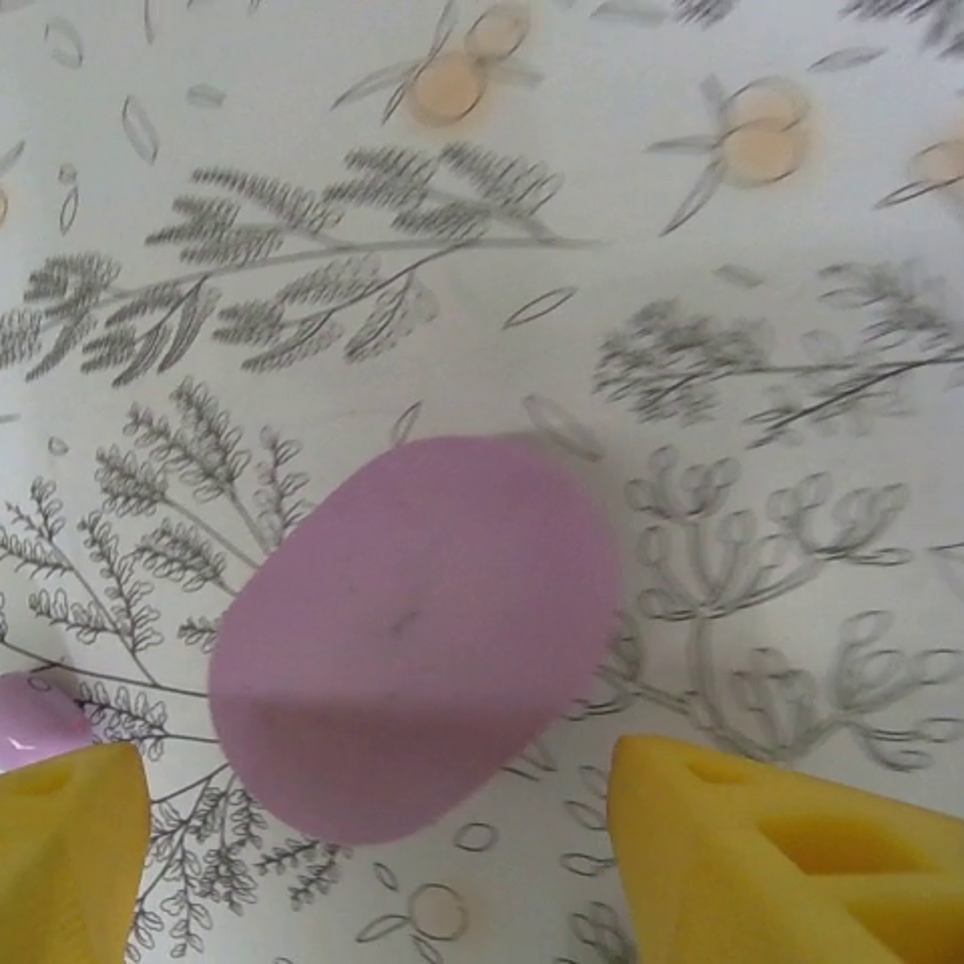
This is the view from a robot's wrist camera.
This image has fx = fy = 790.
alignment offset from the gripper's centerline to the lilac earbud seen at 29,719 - Left 2.4 inches / down 1.0 inches.
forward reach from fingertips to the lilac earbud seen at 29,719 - 1.5 inches.
